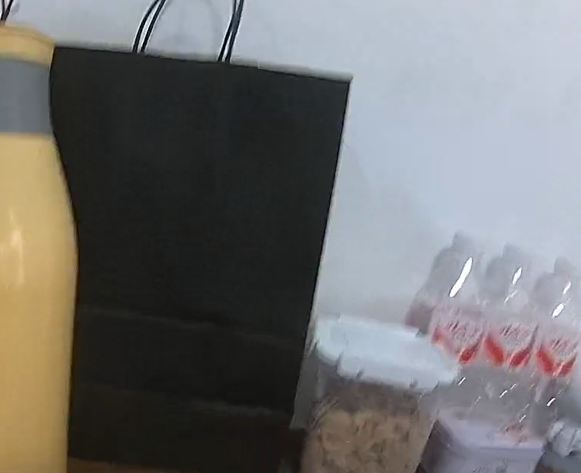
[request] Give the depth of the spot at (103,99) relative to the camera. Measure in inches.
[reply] 16.3 in.
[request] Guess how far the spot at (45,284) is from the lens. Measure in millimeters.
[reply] 309 mm.
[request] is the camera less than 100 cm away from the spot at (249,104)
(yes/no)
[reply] Yes.
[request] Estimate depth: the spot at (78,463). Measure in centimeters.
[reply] 42.0 cm.
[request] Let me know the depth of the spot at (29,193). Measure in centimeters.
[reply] 29.8 cm.
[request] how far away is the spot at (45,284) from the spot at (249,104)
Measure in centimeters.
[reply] 20.0 cm.
